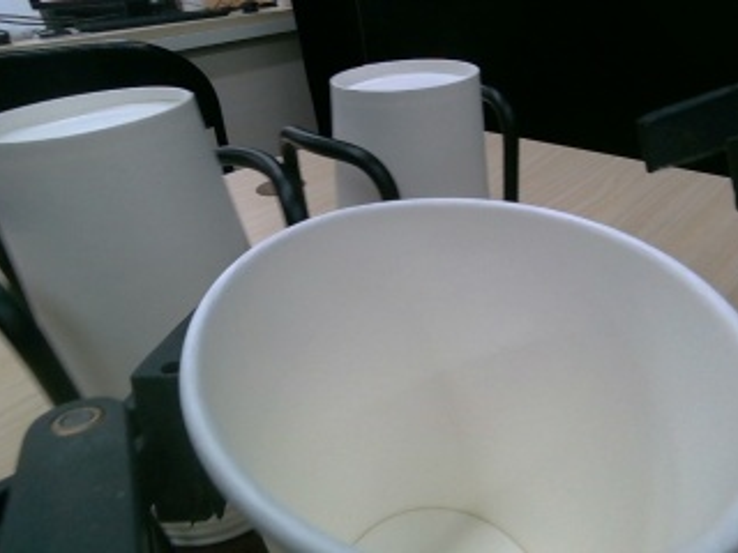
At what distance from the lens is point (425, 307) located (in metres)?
0.106

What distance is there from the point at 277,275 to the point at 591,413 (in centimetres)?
6.4

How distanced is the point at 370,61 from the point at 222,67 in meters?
0.477

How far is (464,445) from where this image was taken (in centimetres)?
12.3

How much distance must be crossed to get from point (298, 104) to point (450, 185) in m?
1.778

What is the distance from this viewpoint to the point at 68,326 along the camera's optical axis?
0.136 meters

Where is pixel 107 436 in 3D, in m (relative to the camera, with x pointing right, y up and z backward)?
(-0.031, -0.019, -0.061)

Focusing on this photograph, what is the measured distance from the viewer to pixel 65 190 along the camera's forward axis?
119mm

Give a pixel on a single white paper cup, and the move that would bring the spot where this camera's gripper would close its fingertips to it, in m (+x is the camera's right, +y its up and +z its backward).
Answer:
(480, 381), offset (0.010, -0.016, 0.000)

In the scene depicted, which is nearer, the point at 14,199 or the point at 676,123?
the point at 14,199

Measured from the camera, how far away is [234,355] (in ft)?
0.261

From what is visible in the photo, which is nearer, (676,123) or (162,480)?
(162,480)

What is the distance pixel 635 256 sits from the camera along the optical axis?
3.25 inches

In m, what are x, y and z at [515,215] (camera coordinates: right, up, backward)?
(0.028, 0.012, -0.094)

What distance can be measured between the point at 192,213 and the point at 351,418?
70 mm

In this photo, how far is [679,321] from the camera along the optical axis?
7.6cm

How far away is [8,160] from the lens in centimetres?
11.5

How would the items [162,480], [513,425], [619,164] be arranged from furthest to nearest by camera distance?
[619,164], [513,425], [162,480]
